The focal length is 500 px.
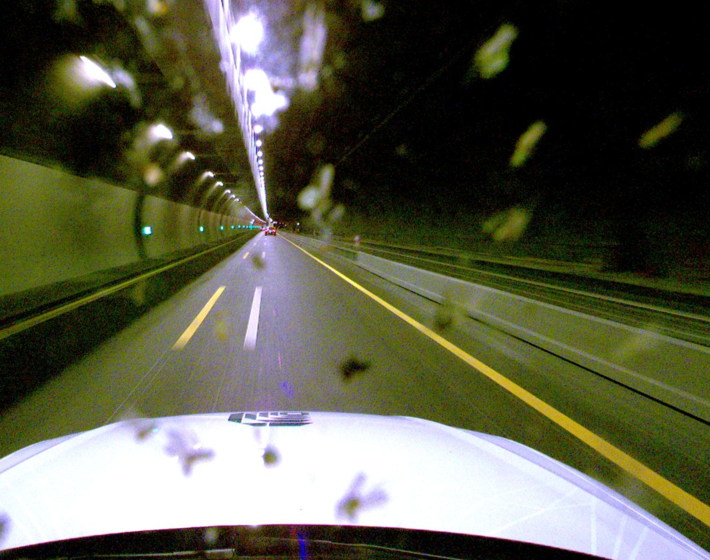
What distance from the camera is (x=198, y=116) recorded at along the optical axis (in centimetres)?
1597

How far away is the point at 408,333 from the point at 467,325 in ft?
3.87

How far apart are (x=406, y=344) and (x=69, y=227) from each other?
37.6 feet

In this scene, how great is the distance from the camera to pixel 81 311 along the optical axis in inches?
329

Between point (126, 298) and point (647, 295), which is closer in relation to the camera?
point (126, 298)

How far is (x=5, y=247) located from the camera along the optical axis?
386 inches

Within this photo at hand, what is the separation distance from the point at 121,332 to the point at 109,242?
1171cm

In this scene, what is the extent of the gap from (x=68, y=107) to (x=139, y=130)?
5462 millimetres

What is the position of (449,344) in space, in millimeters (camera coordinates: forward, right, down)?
(6684, 1111, 772)

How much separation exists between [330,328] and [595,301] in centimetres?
590

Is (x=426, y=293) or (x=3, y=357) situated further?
(x=426, y=293)

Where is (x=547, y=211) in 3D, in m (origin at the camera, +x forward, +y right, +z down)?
(20.93, 7.26, -2.72)

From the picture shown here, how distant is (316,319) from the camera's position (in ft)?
26.8

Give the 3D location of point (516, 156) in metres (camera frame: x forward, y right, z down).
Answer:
(21.04, 6.27, -4.98)

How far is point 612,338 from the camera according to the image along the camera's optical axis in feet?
17.9

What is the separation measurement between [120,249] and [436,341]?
1525 cm

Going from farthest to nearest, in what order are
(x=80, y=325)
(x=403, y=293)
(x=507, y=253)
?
(x=507, y=253) > (x=403, y=293) > (x=80, y=325)

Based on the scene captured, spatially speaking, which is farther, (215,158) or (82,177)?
(215,158)

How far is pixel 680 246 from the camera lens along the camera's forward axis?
586 inches

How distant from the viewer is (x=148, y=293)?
1086 cm

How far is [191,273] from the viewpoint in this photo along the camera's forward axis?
52.0ft

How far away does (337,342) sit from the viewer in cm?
656

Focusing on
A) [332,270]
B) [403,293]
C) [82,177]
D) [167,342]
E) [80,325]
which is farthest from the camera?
[332,270]
